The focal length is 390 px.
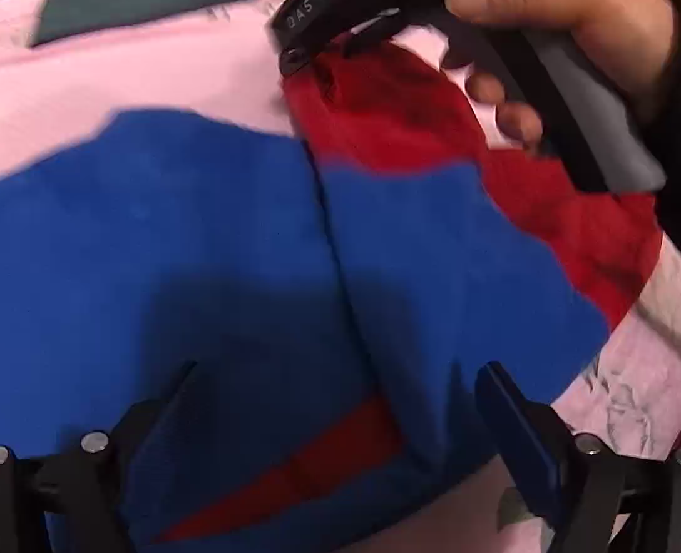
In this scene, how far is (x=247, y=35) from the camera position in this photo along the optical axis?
0.30 meters

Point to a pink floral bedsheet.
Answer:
(27,69)

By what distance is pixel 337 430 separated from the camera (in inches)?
4.82

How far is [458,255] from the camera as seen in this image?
0.16 metres

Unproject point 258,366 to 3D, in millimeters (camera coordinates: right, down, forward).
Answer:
(-29, 32, 130)

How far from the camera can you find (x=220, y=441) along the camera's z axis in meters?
0.11

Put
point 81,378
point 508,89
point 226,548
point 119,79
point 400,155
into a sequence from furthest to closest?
point 119,79, point 400,155, point 508,89, point 81,378, point 226,548

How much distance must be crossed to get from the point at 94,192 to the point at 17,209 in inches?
1.75

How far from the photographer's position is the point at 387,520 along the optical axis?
10.5 centimetres

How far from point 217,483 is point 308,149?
155mm

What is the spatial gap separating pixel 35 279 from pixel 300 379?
119 millimetres

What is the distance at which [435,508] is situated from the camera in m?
0.11

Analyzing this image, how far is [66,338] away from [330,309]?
4.14 inches

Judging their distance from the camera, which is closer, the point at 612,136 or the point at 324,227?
the point at 612,136

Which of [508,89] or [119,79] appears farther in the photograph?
[119,79]

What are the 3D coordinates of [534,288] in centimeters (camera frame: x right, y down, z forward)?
(8.8, 0.6, 16.0)

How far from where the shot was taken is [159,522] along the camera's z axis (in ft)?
0.30

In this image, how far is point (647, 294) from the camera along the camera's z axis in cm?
19.4
